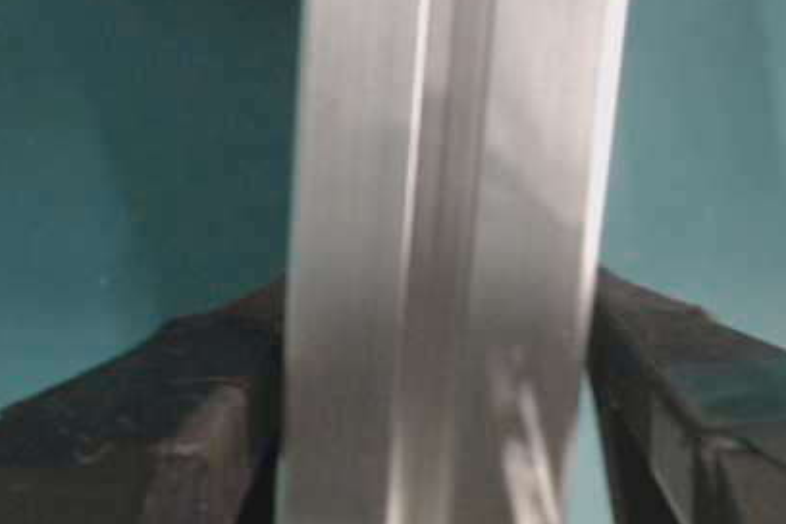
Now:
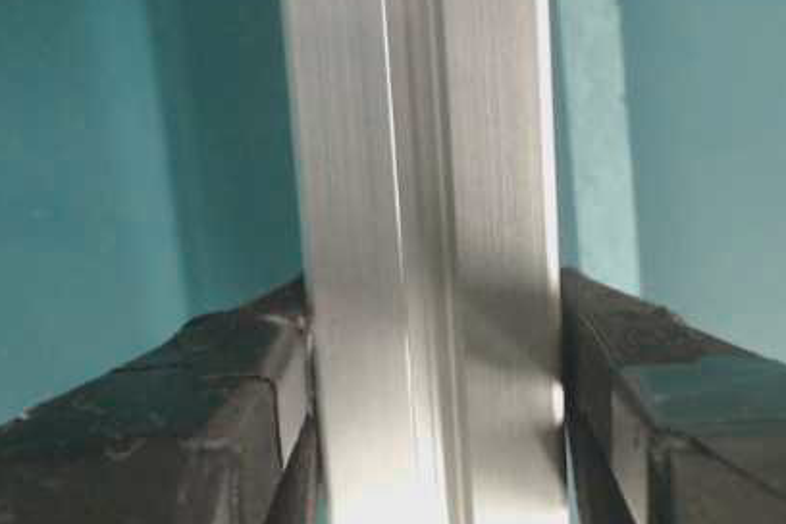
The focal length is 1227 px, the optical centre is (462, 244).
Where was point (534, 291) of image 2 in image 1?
moved
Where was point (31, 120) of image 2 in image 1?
[60, 158]
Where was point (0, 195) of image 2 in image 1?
[30, 270]
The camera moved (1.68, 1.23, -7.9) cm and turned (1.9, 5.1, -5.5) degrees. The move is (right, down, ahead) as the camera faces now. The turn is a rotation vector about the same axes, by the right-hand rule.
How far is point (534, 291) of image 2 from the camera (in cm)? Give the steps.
Match in image 1: it moved, so can't triangulate
Depth ≈ 14.0 cm
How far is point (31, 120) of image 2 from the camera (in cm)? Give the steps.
Match in image 1: (60, 158)
Lens distortion: small
With the camera's turn undone = (60, 158) rotated by (-1.9, -5.1, 5.5) degrees = (-55, 152)
Shift in x = -55 - 31 = -86 px
Pixels from centre = -55 - 462 = -517 px
Depth = (focal length × move right - pixels from centre × move ahead) / shift = (1227 × 1.68 - (-517) × (-7.9)) / (-86) = (2061.36 - 4084.3) / (-86) = -2022.94 / (-86) = 23.5 cm
